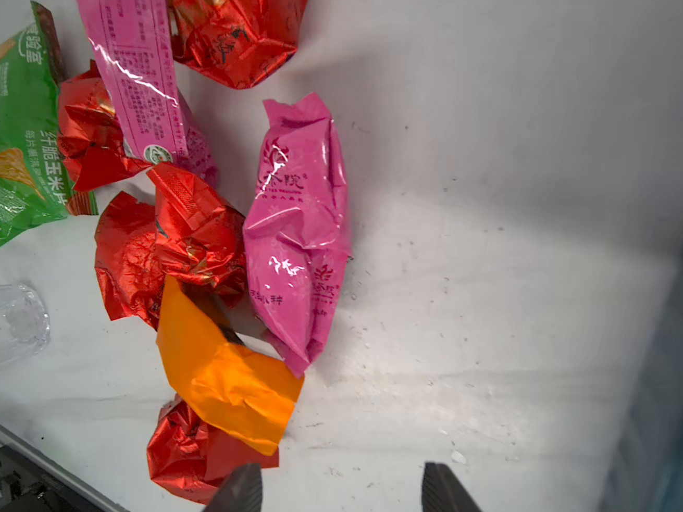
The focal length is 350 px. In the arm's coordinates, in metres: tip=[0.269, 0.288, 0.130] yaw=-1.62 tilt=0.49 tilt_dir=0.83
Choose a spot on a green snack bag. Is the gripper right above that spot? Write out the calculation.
Green snack bag: at (2, 126)
Going straight down, the gripper lands at: (419, 353)
Error right in the picture ≈ -0.278 m
Error up in the picture ≈ 0.123 m
Picture right, in the arm's axes = (cos(yaw), sin(yaw)) = (cos(-1.62), sin(-1.62)) = (-0.049, -0.999)
Picture up, in the arm's axes = (-sin(yaw), cos(yaw)) = (0.999, -0.049)
Move = error right · picture right + error up · picture up = -0.278 · (-0.049, -0.999) + 0.123 · (0.999, -0.049) = (0.136, 0.272) m
Goal = tip + move = (0.269, 0.288) + (0.136, 0.272) = (0.405, 0.560) m
Length of the move = √(0.136² + 0.272²) = 0.304 m
Lined up (within 0.02 m)? 0.304 ≥ 0.02, so no
